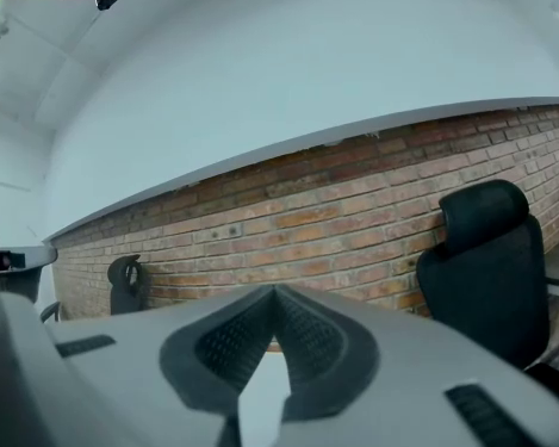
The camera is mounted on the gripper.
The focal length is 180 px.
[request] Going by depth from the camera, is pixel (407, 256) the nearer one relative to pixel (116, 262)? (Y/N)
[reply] Y
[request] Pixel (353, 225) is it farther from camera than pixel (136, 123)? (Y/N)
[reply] N
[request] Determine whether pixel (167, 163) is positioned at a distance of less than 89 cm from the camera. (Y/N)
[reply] Y
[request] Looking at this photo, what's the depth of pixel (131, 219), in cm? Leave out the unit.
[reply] 85.2
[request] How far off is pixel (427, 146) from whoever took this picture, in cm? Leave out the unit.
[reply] 51.6
